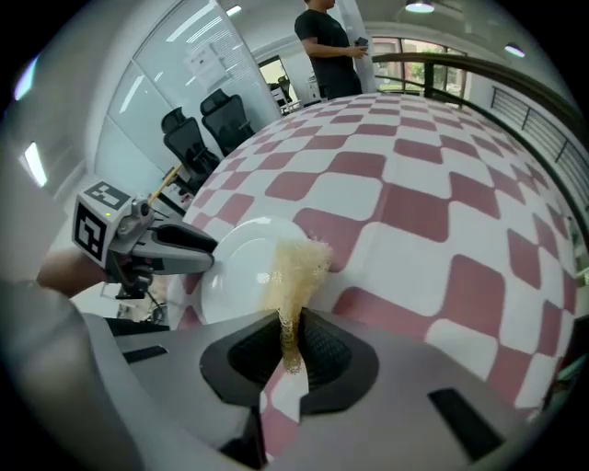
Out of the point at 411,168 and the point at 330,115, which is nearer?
the point at 411,168

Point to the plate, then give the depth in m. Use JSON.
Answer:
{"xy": [230, 267], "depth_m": 0.169}

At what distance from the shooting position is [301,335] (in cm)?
9.4

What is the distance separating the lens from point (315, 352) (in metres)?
0.08

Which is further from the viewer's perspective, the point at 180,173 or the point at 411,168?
the point at 180,173

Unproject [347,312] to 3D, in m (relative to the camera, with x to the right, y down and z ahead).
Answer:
(0.045, 0.064, 0.106)

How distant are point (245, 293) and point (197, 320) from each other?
9.6 cm

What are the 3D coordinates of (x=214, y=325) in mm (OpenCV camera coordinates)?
(-47, 52, 67)

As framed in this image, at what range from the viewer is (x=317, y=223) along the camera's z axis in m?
0.16

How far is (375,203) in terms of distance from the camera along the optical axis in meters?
0.14

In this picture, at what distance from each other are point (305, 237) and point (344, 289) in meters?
0.07

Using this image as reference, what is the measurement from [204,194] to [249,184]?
184mm

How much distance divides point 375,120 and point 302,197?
290mm

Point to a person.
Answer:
(326,46)

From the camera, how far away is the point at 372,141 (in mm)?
202

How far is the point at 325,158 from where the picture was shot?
219mm

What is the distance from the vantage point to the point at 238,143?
3.988 ft

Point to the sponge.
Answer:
(297, 264)

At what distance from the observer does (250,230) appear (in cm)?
18.4

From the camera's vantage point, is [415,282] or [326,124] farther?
[326,124]
